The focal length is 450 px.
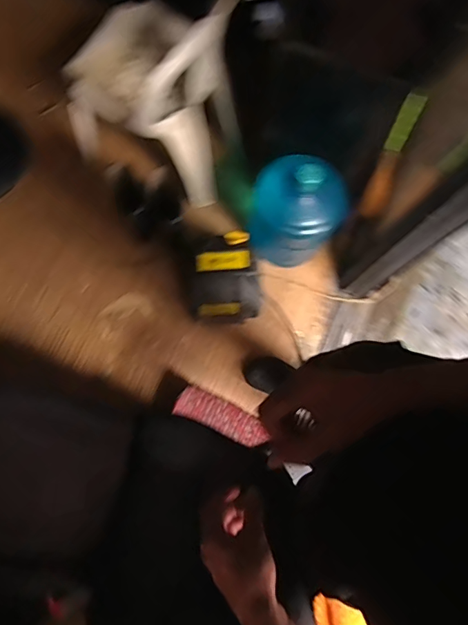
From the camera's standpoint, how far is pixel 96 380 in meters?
1.390

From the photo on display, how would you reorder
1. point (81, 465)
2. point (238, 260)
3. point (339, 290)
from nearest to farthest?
point (81, 465) < point (238, 260) < point (339, 290)

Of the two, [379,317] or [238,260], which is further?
[379,317]

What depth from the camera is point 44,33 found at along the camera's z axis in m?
1.686

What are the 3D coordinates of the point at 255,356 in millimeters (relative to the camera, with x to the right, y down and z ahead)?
(68, 144, 1477)

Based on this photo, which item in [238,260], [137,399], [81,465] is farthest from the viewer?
[137,399]

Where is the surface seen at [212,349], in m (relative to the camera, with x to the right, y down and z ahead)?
(-0.069, 0.121, 1.465)

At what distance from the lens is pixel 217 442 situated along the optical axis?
40.96 inches

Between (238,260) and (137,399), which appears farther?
(137,399)

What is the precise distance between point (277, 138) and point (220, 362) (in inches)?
27.93

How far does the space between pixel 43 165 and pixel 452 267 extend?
1.484m

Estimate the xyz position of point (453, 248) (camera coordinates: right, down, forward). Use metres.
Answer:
(0.772, -0.224, 1.604)

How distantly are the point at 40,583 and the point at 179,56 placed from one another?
4.190 ft

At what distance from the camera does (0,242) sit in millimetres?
1622

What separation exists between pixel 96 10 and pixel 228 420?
159.3cm

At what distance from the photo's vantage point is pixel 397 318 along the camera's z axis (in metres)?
1.562

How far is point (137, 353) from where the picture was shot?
1.434m

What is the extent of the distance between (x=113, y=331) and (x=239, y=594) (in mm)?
1075

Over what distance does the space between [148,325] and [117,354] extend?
13.3 cm

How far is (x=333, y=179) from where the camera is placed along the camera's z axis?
1.235 meters

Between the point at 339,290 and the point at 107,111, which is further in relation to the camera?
the point at 339,290

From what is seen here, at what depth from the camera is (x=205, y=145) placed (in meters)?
1.313

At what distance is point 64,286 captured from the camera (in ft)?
5.116
